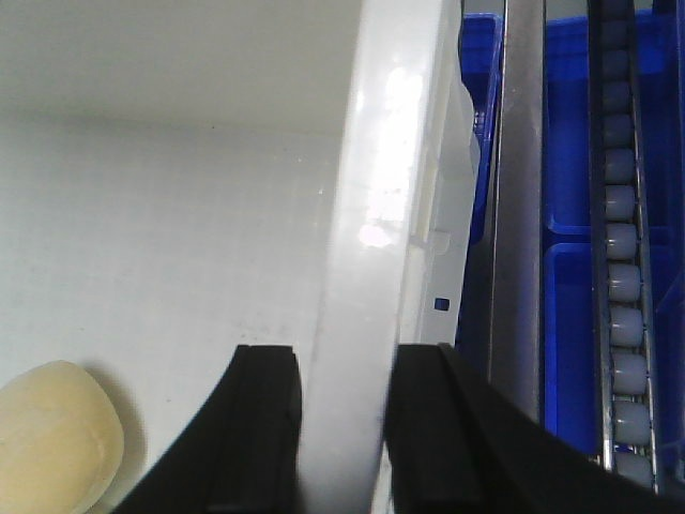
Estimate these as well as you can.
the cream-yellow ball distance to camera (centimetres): 27.1
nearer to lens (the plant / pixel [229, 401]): Not visible.
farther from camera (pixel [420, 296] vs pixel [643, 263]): pixel [643, 263]
